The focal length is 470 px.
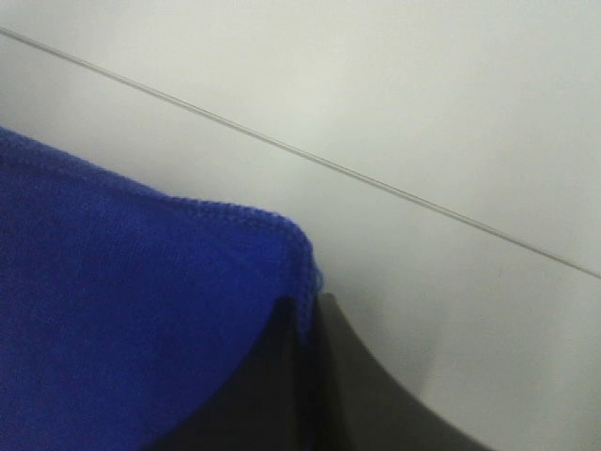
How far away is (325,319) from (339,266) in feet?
0.406

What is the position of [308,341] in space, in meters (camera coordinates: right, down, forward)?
(0.002, 0.030, 0.106)

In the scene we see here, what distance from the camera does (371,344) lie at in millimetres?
214

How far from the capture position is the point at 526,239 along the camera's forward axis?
0.222m

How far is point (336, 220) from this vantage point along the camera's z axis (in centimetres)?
23.1

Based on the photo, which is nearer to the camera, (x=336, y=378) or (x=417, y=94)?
(x=336, y=378)

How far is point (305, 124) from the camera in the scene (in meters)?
0.243

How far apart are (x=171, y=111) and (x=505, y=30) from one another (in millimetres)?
181

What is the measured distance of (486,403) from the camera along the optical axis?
0.206 meters

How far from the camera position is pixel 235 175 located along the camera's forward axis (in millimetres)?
239

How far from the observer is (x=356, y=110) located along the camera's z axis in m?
0.242

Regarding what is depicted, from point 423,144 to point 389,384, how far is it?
17.5 centimetres

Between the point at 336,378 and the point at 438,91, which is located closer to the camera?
the point at 336,378

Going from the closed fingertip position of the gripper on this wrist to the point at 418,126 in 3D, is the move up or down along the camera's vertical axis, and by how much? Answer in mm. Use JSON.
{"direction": "up", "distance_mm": 73}

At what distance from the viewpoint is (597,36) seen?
0.808ft

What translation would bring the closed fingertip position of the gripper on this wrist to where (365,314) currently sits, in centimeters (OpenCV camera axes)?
(3.0, 1.7, 9.7)

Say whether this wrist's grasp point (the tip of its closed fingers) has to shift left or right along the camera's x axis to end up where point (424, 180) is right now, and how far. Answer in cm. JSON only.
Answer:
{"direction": "right", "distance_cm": 6.1}

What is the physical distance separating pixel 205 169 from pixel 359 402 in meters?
0.185

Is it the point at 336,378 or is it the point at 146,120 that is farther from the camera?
the point at 146,120

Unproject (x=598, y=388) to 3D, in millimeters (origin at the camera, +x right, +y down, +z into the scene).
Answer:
(129, 78, 206)

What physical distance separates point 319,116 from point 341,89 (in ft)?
0.059

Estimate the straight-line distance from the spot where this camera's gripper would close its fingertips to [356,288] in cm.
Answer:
10.4

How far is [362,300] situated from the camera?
0.220 m

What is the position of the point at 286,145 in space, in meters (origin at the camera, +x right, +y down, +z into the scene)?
(-0.007, -0.033, 0.240)

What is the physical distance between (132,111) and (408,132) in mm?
144
